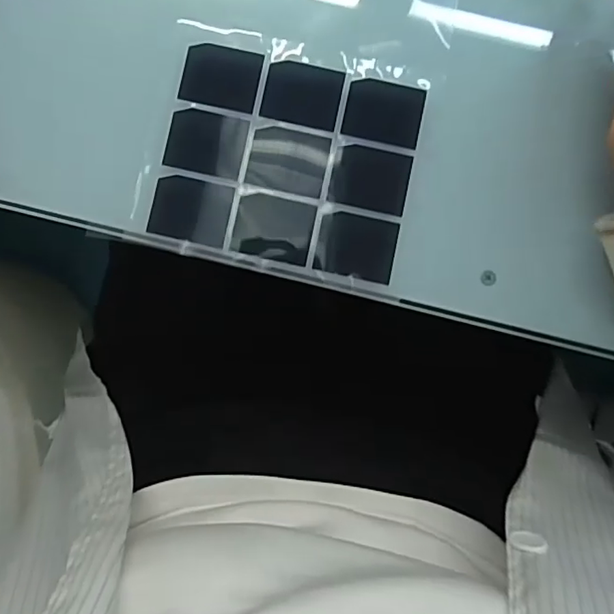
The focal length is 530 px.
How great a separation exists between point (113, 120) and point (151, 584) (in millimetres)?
220

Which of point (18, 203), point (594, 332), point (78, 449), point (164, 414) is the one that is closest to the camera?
point (18, 203)

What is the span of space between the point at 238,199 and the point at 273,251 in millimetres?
32

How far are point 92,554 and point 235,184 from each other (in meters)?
0.19

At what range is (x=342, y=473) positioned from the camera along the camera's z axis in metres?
0.48

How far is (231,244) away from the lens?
0.27 m

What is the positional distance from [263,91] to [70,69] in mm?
102

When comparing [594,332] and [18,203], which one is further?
[594,332]

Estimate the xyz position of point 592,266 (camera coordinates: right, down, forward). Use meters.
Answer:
(0.147, -0.026, 0.304)

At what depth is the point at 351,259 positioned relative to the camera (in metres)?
0.28

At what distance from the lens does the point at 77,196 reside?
257 mm

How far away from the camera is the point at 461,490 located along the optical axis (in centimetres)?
44.1

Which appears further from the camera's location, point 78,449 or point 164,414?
point 164,414

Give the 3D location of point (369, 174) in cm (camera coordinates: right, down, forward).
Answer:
(3.0, -7.1, 27.5)

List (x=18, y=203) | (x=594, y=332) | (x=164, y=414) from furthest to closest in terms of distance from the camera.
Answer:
(x=164, y=414)
(x=594, y=332)
(x=18, y=203)

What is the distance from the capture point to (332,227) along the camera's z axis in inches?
10.84

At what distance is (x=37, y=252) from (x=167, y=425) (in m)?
0.51

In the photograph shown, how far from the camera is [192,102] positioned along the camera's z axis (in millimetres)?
257

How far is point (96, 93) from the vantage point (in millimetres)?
253

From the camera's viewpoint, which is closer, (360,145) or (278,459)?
(360,145)

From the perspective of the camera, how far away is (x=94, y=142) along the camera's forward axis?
257mm

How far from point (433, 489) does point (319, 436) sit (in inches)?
3.79

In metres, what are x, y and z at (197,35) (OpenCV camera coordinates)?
(-0.058, -0.143, 0.253)
